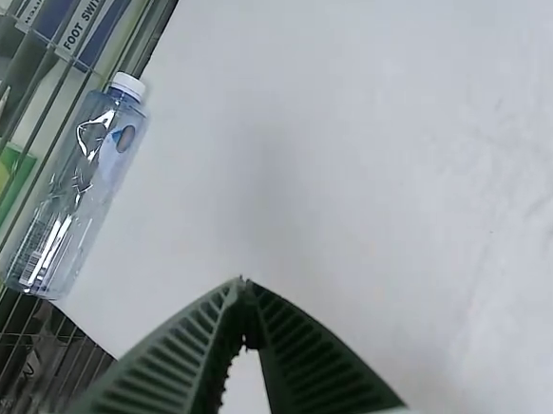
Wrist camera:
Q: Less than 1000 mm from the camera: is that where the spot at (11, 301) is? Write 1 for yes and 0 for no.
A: 1
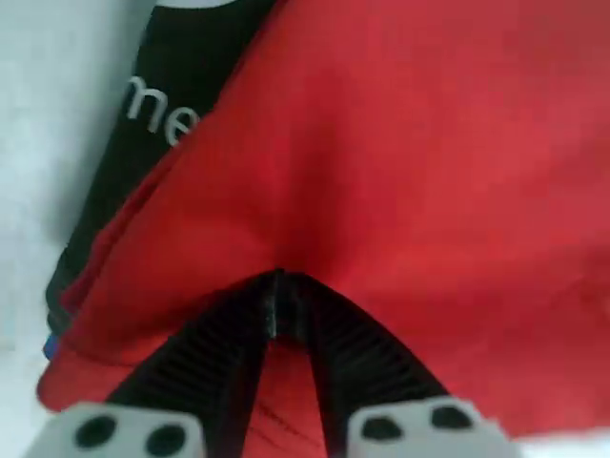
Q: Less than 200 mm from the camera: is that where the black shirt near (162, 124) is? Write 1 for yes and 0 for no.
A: 1
